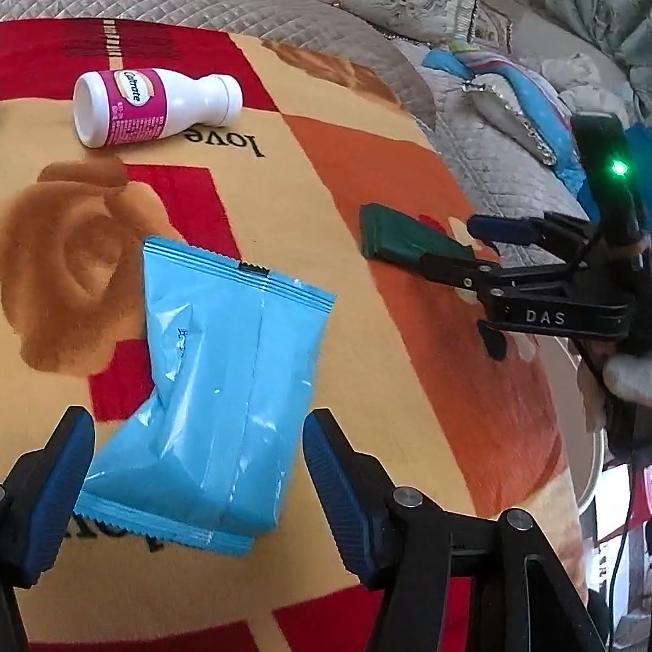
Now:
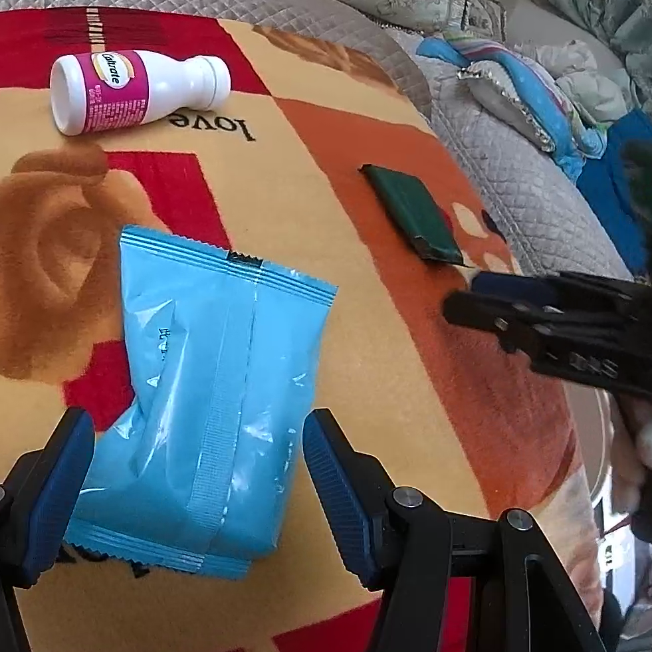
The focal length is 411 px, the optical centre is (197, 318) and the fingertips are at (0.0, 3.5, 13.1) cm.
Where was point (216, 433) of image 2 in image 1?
[226, 422]
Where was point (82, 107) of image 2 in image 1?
[105, 122]
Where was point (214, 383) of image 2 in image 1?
[225, 379]
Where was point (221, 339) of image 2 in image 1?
[231, 340]
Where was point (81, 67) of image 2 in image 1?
[105, 84]
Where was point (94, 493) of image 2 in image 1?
[116, 473]
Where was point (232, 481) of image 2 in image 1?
[240, 464]
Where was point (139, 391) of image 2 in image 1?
[158, 383]
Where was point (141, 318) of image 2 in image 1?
[163, 319]
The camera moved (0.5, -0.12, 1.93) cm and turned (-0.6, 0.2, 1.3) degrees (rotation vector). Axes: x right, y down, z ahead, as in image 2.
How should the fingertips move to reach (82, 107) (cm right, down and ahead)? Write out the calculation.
In image 1: (105, 122)
Lens distortion: too large to triangulate
Estimated depth ≈ 19.2 cm
Right of the camera ≈ -6.2 cm
Down from the camera ≈ -11.3 cm
Offset = (right, down, depth) - fingertips = (-6.2, -11.3, 19.2) - (0.0, 3.5, 13.1) = (-6.2, -14.8, 6.1) cm
If I closed now, would that point be between the fingertips? no
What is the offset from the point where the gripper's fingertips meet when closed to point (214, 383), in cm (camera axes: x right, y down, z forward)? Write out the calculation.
In image 1: (225, 379)
Lens distortion: small
Corrected for the turn = (225, 379) rotated by (0.6, -0.2, -1.3) degrees = (225, 374)
Parallax in x = 225 - 214 = 11 px
Pixels from centre = 225 - 197 = 28 px
Depth = (focal length · move right - pixels from centre · move ahead) / parallax = (411 · 0.5 - 28 · 1.93) / 11 = (205.5 - 54.04) / 11 = 151.46 / 11 = 13.8 cm
Right of the camera = (x - centre x) · depth / focal length = (214 - 197) · 13.8 / 411 = 0.6 cm
Down from the camera = (y - centre y) · depth / focal length = (383 - 318) · 13.8 / 411 = 2.2 cm
Offset = (right, down, depth) - fingertips = (0.6, 2.2, 13.8) - (0.0, 3.5, 13.1) = (0.6, -1.3, 0.7) cm
If I closed now, would that point be between the fingertips? maybe
